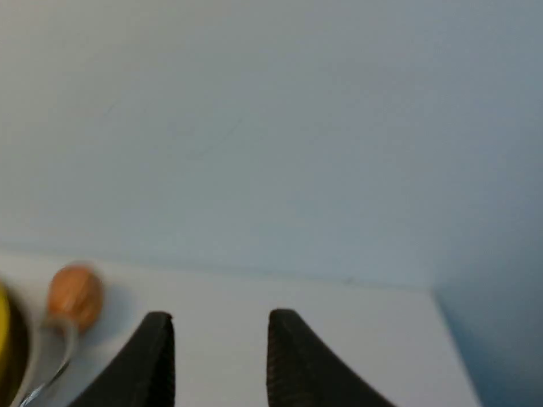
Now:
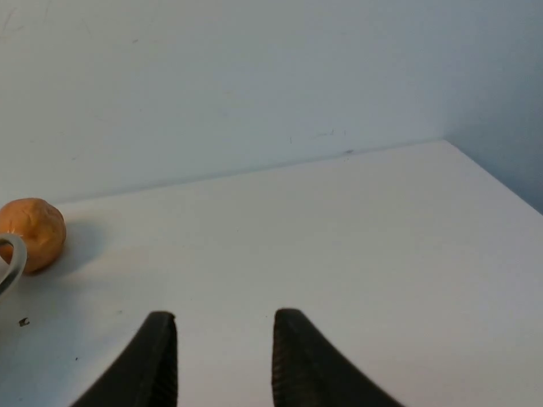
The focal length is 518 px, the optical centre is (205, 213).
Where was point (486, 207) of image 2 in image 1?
[446, 377]
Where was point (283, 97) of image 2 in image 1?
[307, 230]
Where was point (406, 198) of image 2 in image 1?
[385, 348]
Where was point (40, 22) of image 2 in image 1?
[125, 132]
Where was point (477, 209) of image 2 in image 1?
[439, 377]
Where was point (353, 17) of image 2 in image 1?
[379, 187]
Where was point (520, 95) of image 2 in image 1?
[504, 275]
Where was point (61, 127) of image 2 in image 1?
[118, 210]
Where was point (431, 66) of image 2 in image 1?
[435, 237]
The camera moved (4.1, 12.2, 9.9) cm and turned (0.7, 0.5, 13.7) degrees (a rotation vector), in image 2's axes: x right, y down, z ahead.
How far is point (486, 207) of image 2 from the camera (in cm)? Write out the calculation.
Same point in image 1: (446, 377)
Lens distortion: small
Corrected for the turn = (446, 377) rotated by (-0.7, -0.5, -13.7) degrees = (474, 322)
Parallax in y = 322 - 207 = 115 px
Pixels from centre = 322 - 213 = 109 px
Depth = (focal length · move down - pixels from centre · move ahead) / parallax = (518 · 12.2 - 109 · 9.9) / 115 = (6319.6 - 1079.1) / 115 = 5240.5 / 115 = 45.6 cm
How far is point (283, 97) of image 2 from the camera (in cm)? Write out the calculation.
Same point in image 1: (307, 230)
Lens distortion: small
Corrected for the turn = (307, 230) rotated by (-0.7, -0.5, -13.7) degrees = (304, 212)
Parallax in y = 212 - 97 = 115 px
Pixels from centre = 212 - 213 = -1 px
Depth = (focal length · move down - pixels from centre · move ahead) / parallax = (518 · 12.2 - (-1) · 9.9) / 115 = (6319.6 - (-9.9)) / 115 = 6329.5 / 115 = 55.0 cm
